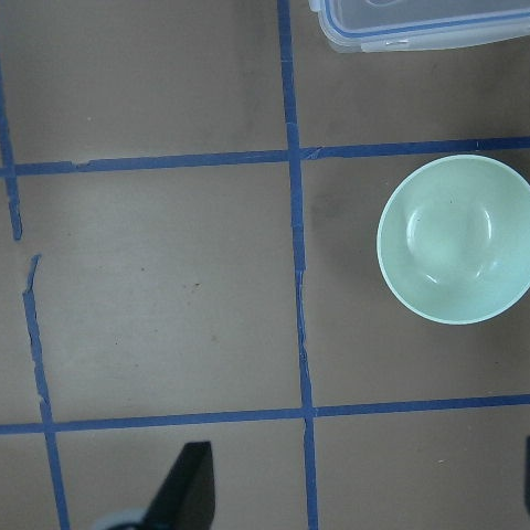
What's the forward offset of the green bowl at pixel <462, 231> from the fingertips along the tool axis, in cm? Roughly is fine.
about 31 centimeters

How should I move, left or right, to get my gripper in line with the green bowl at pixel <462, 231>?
right

